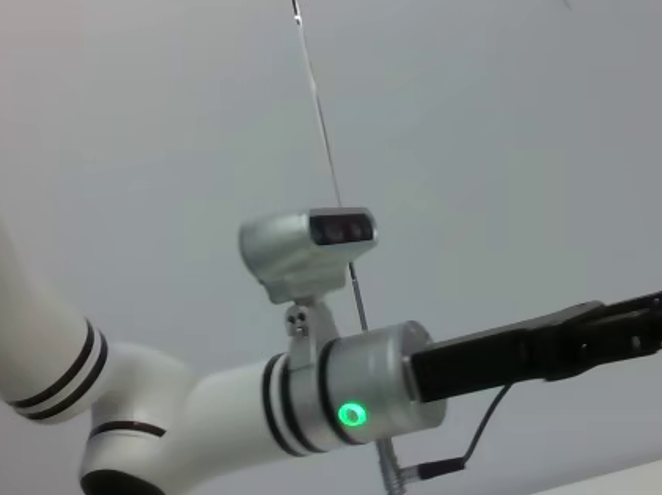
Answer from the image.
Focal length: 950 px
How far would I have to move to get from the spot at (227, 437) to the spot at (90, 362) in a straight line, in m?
I get 0.088 m.
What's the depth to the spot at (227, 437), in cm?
Roughly 55.7 cm from the viewpoint.
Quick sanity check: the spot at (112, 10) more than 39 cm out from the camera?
Yes.
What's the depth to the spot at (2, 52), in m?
Maybe 0.824 m.
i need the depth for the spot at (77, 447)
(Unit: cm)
Somewhere near 83.1 cm.
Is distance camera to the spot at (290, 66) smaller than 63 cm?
No.
